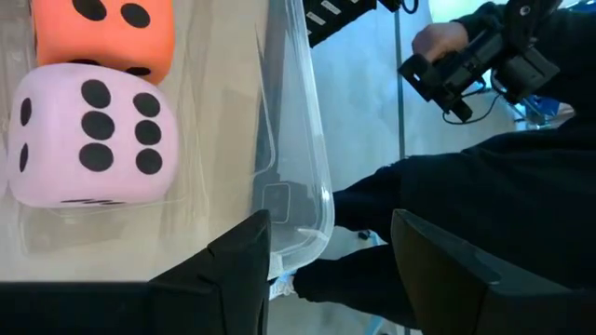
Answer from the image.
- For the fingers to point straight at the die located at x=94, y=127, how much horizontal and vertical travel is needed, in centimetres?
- 12.8 centimeters to the left, 2.1 centimeters up.
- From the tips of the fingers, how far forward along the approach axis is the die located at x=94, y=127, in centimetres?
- Around 7.1 centimeters.
